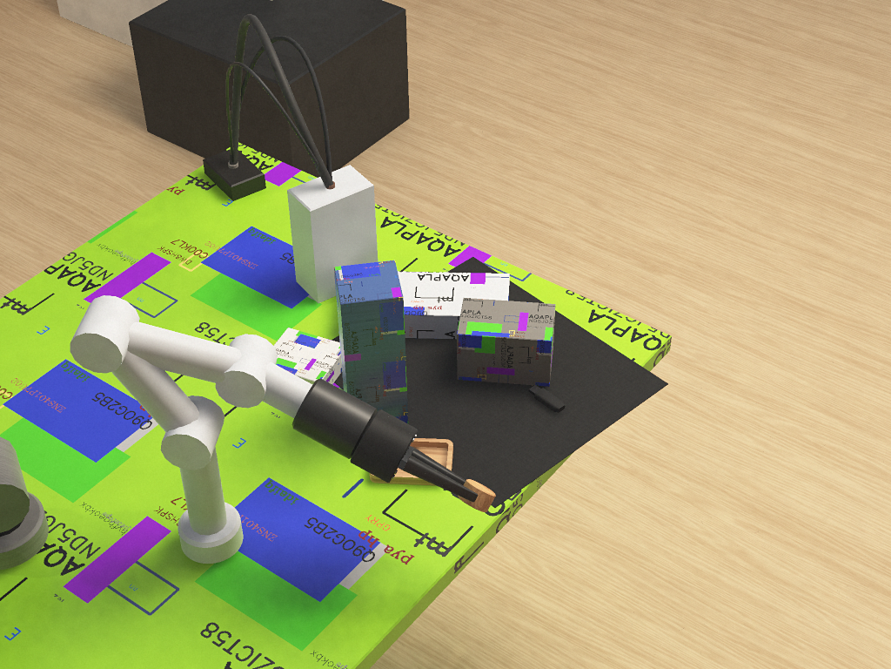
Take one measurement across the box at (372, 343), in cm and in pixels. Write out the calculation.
Physical span ~ 7.5 cm
Edges: (341, 346), (405, 341)
Apparent span = sqrt((405 - 341)**2 + (346 - 341)**2) = 64 px
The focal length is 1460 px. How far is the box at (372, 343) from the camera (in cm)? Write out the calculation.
Distance from the camera = focal length * physical span / apparent span = 1460 * 7.5 / 64 = 171.1 cm
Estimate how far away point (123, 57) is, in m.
3.722
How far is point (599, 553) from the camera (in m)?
2.471
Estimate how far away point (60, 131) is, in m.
3.467
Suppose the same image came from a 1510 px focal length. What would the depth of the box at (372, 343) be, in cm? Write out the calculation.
Distance from the camera = focal length * physical span / apparent span = 1510 * 7.5 / 64 = 177.0 cm
